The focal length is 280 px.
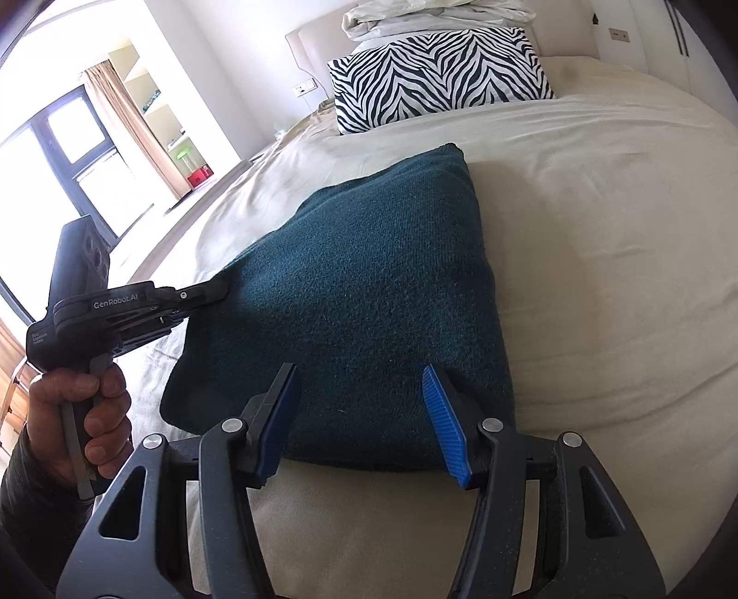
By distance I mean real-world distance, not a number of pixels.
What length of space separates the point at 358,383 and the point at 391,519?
3.20 inches

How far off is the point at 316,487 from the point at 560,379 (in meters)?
0.162

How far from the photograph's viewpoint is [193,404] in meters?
0.169

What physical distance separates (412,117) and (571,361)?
0.743m

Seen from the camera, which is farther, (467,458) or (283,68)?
(283,68)

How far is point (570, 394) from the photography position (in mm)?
121

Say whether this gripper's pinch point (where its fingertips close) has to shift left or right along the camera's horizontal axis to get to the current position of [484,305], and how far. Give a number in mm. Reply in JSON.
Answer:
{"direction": "right", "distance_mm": 60}

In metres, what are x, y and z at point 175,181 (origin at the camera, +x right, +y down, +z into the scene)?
(-1.779, -1.091, 2.172)

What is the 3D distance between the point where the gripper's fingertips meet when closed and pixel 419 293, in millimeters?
50

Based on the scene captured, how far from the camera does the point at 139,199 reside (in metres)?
2.071

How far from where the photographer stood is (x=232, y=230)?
543mm

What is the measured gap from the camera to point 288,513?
13.9 cm

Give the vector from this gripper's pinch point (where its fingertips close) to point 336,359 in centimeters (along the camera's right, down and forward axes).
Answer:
(-1.3, -0.2, 1.9)

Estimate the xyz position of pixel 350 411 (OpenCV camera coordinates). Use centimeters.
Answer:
(-0.5, 5.7, 13.1)

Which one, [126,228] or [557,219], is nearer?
[557,219]

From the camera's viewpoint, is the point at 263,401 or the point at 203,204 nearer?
the point at 263,401

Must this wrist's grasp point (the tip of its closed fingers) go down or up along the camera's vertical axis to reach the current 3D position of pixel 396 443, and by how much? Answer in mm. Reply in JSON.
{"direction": "down", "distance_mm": 30}

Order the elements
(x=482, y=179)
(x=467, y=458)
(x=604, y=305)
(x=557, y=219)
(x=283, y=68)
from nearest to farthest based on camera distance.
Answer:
(x=467, y=458) < (x=604, y=305) < (x=557, y=219) < (x=482, y=179) < (x=283, y=68)

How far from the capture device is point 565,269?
0.174 meters

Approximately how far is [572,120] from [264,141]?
8.406ft

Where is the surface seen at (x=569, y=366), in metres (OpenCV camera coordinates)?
(0.125, 0.042, 0.132)

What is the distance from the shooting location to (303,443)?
0.445 feet

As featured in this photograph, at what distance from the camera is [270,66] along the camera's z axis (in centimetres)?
167.6

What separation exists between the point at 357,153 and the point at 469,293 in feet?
1.698

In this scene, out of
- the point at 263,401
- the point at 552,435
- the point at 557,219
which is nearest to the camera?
the point at 263,401

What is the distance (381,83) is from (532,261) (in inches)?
29.17

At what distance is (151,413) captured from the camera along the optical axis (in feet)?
0.889
